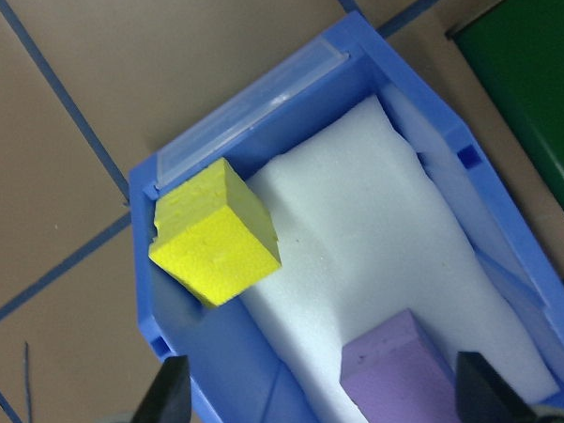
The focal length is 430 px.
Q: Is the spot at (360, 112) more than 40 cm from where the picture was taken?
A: No.
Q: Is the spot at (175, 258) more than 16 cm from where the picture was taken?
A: Yes.
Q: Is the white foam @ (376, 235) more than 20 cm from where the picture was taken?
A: Yes.
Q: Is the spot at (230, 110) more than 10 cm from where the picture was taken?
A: Yes.
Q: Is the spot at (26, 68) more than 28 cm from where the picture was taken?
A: Yes.
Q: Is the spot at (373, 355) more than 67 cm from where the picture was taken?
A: No.
